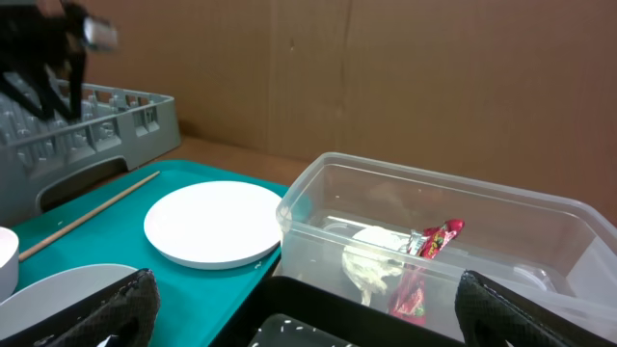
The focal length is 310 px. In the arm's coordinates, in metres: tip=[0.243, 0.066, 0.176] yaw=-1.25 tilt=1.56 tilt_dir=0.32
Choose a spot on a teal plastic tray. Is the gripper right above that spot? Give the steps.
Teal plastic tray: at (204, 294)
Going straight down, the gripper lands: below the image
Gap right in the image: about -0.089 m
Gap up in the image: about 0.162 m
Image right, in the arm's axes = (cos(yaw), sin(yaw)) = (cos(-1.25), sin(-1.25)) = (0.315, -0.949)
Image up, in the arm's axes = (-sin(yaw), cos(yaw)) = (0.949, 0.315)
Move = gap right * image right + gap up * image up = -0.089 * (0.315, -0.949) + 0.162 * (0.949, 0.315) = (0.126, 0.135) m
Goal = tip + move = (0.243, 0.066) + (0.126, 0.135) = (0.369, 0.201) m
Distance to move = sqrt(0.126^2 + 0.135^2) = 0.185 m
Lined up (within 0.02 m)? 0.185 >= 0.02, so no
